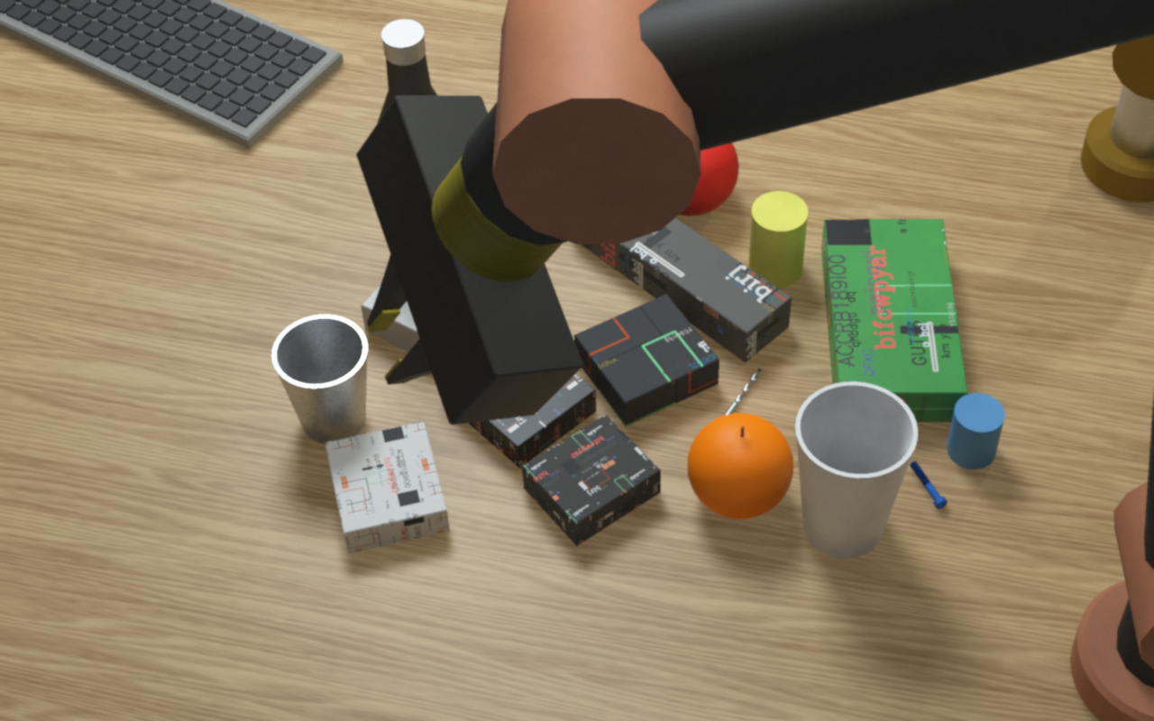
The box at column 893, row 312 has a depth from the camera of 1.41 metres.
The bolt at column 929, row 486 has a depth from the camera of 1.35 metres.
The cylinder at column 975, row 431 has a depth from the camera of 1.33 metres.
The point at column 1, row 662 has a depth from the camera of 1.28 metres.
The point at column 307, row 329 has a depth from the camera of 1.37 metres.
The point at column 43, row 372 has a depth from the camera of 1.45 metres.
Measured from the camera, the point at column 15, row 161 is 1.60 metres away.
